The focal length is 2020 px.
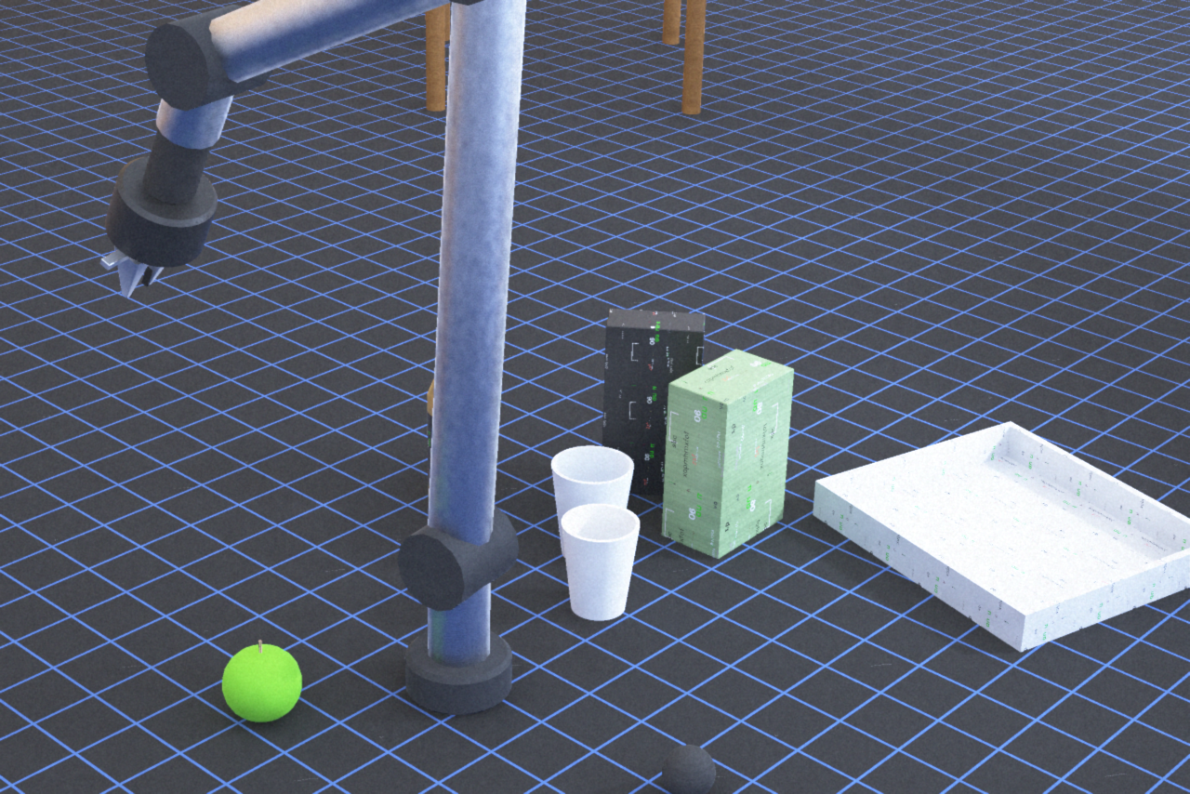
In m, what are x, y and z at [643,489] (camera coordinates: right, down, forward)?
(0.046, 0.088, 1.912)

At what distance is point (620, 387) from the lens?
6.130 feet

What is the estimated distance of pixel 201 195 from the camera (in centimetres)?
159.6

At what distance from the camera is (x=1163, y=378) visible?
2188 mm

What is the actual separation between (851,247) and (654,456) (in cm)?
71.8

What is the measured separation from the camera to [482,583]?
1.54 meters

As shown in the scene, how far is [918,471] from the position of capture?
1.94 metres

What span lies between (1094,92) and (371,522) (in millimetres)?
1740

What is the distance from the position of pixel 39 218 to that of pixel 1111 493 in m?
1.38

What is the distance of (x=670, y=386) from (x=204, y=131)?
48.2 centimetres

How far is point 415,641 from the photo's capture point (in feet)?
5.28

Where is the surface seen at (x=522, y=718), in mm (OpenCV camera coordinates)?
(-57, 251, 1577)

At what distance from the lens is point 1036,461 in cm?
196.9

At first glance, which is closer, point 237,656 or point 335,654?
point 237,656

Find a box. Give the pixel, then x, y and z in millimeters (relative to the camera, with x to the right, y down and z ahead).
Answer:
[644,383], at (46, -12, 1865)

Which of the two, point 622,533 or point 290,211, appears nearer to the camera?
point 622,533

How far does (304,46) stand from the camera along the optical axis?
1.43 metres

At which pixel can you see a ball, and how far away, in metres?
[688,771], 1.466 metres

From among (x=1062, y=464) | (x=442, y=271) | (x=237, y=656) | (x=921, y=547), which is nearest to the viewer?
(x=442, y=271)
